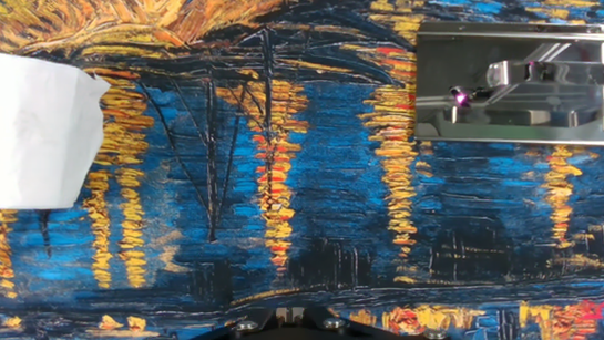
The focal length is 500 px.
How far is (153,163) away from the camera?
1.460 ft

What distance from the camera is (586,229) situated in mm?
448

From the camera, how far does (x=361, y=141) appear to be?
1.471 feet

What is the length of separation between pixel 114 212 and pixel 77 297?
0.274 feet

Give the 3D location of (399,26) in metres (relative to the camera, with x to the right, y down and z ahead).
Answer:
(0.086, -0.127, 0.451)

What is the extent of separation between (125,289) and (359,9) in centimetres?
32.5

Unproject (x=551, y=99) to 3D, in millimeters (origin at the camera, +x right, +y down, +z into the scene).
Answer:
(218, -62, 445)

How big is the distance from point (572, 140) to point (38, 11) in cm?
48.5

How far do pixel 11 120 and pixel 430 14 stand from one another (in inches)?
13.70

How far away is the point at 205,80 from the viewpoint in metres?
0.45

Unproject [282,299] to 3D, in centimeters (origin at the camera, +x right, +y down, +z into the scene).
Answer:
(-1.8, 11.6, 44.4)

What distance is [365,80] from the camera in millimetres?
449

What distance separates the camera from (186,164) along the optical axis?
0.44 metres

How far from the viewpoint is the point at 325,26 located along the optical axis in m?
0.45

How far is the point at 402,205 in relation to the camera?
1.468 ft

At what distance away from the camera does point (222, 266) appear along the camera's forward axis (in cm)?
44.3

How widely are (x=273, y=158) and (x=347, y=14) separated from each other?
0.470 ft

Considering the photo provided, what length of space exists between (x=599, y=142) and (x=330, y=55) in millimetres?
247
